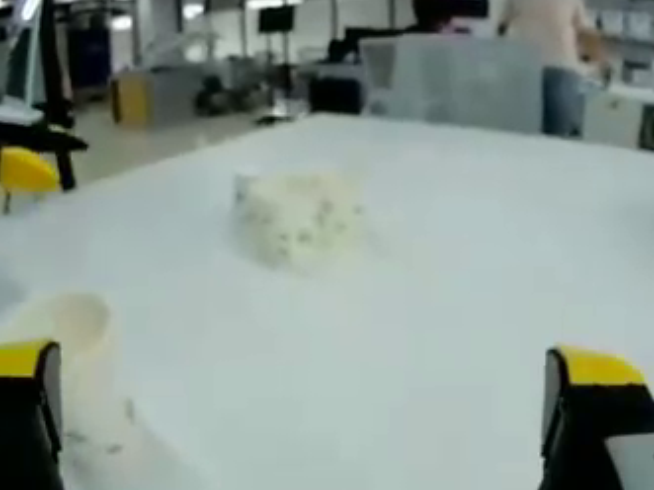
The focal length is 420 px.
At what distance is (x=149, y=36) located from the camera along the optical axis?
16.578 ft

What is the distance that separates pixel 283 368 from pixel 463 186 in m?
0.463

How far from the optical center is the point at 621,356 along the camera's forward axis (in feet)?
0.904

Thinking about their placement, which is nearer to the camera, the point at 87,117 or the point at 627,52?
the point at 627,52

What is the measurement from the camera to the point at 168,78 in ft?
16.255

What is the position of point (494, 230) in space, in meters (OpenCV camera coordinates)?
(0.213, -0.012, 0.503)

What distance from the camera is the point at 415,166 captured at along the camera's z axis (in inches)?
29.63

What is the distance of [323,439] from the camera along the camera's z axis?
0.803 ft

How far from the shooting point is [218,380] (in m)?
0.290

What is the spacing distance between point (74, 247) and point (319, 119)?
0.898 metres

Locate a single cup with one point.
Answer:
(72, 360)

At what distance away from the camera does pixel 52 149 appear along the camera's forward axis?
344 millimetres

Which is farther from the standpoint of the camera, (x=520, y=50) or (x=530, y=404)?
(x=520, y=50)

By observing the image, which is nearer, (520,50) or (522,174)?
(522,174)

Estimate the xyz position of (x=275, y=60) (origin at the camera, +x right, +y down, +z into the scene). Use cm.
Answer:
(-75.8, -276.1, 581.9)

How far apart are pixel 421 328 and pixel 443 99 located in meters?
0.923

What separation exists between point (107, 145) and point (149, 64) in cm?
152.9

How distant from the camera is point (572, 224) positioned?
50.4cm
